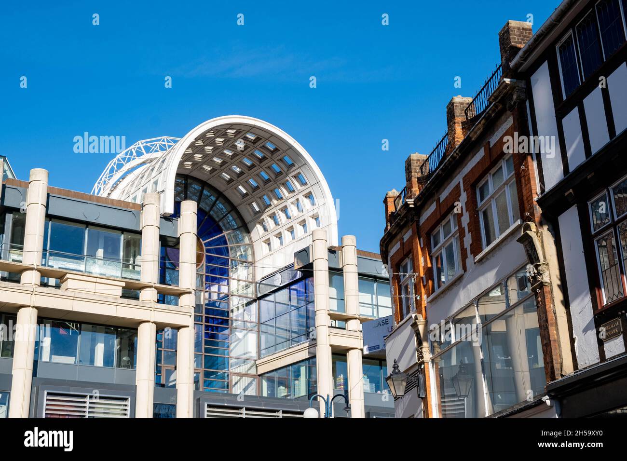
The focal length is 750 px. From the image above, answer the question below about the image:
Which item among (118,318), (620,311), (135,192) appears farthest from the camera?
(135,192)

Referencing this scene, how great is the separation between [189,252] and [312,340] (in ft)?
34.4

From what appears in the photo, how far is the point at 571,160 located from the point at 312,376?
34.8 meters

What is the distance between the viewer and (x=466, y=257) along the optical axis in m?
21.7

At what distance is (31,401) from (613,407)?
30.7 metres

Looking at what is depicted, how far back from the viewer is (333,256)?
52531 mm

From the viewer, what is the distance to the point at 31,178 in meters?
41.2

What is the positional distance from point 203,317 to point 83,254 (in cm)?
1394

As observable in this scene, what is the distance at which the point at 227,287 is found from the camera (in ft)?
189

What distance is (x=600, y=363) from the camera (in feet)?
48.0

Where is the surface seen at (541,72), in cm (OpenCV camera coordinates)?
(545, -379, 1786)

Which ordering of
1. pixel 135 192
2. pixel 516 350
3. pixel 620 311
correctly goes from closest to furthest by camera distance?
pixel 620 311, pixel 516 350, pixel 135 192

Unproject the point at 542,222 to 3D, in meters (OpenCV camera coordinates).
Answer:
(5.25, -0.19, 17.09)

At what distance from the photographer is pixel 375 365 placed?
170 feet

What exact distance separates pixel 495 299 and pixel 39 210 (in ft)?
94.2

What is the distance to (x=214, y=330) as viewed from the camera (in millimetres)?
55375

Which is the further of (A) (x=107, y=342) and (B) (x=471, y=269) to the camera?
(A) (x=107, y=342)

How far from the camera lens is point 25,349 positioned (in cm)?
3722

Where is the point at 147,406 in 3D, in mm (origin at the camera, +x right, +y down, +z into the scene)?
(-8748, 9281, 39281)

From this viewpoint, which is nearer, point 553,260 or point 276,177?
point 553,260

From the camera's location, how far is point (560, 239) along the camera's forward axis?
16.7 metres

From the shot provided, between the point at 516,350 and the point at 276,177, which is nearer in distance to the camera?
the point at 516,350

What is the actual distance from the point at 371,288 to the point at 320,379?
1002 cm
